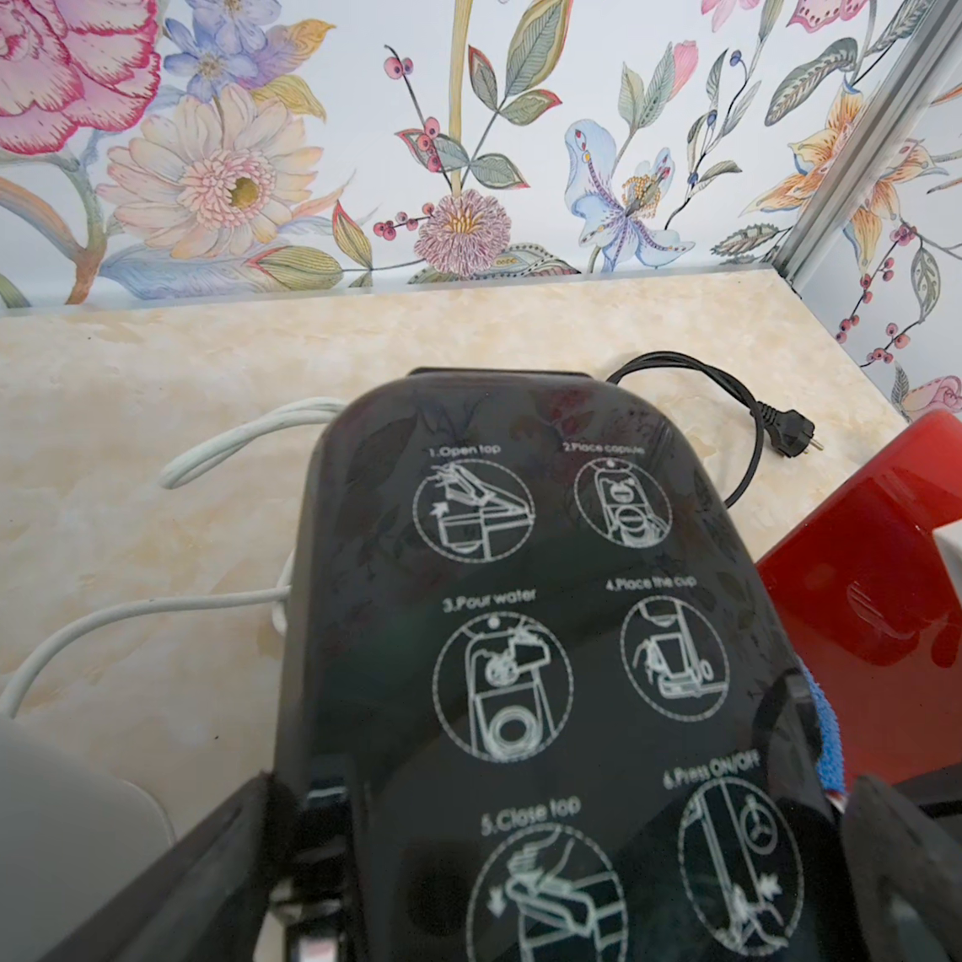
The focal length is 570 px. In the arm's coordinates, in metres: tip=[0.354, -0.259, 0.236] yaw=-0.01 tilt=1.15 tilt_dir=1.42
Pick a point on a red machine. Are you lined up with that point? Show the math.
Red machine: at (876, 600)
Spot straight below the gripper: (423, 907)
Gap right in the picture ≈ 0.179 m
Gap up in the picture ≈ 0.107 m
Picture right, in the arm's axes = (cos(yaw), sin(yaw)) = (cos(-0.01), sin(-0.01)) = (1.000, -0.010)
Picture up, in the arm's axes = (-sin(yaw), cos(yaw)) = (0.010, 1.000)
Move = gap right × picture right + gap up × picture up = 0.179 × (1.000, -0.010) + 0.107 × (0.010, 1.000) = (0.180, 0.105) m
New position = tip + move = (0.354, -0.259) + (0.180, 0.105) = (0.534, -0.154) m
Length of the move = √(0.180² + 0.105²) = 0.208 m
Lined up (within 0.02 m)? 0.208 ≥ 0.02, so no
